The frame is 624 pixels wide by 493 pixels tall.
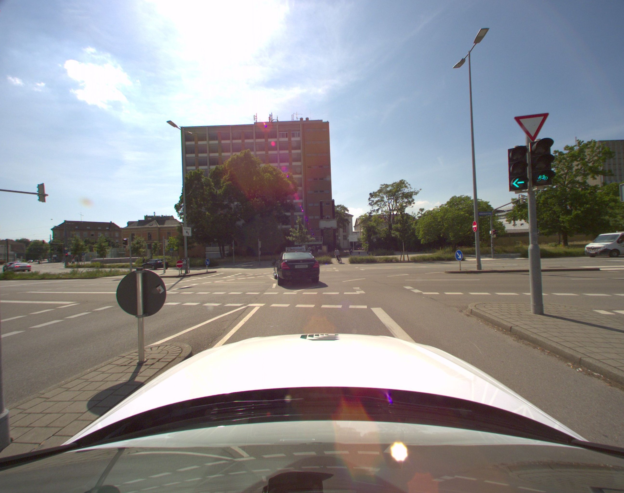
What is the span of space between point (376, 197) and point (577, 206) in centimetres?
3474

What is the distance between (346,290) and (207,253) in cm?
5375

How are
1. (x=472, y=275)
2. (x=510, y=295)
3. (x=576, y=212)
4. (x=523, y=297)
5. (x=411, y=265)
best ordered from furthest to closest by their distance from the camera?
(x=576, y=212), (x=411, y=265), (x=472, y=275), (x=510, y=295), (x=523, y=297)

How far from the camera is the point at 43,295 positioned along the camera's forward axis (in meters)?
10.7

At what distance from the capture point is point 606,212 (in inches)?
1103

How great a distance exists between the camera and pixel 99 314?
626 centimetres

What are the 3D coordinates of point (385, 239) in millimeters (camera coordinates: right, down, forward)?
(17109, -1470, 58144)

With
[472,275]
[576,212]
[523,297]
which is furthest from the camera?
[576,212]

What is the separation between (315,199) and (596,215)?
52.9 m

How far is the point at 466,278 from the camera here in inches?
405

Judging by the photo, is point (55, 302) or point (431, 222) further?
point (431, 222)

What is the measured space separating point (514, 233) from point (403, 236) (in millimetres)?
31611

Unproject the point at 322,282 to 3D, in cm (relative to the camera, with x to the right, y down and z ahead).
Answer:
(30, 171, 1090)

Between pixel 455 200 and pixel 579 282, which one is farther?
pixel 455 200

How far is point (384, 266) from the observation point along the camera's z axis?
70.4 feet

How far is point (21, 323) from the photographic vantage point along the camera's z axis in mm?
5715

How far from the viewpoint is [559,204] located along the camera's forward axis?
31416mm

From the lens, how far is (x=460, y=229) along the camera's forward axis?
29335 mm

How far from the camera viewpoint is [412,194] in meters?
55.6

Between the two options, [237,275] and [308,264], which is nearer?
[308,264]

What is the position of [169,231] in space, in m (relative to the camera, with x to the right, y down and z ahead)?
(-49.76, -4.52, 78.99)

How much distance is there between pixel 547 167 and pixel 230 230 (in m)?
38.5

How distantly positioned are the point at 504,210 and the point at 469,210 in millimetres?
38445
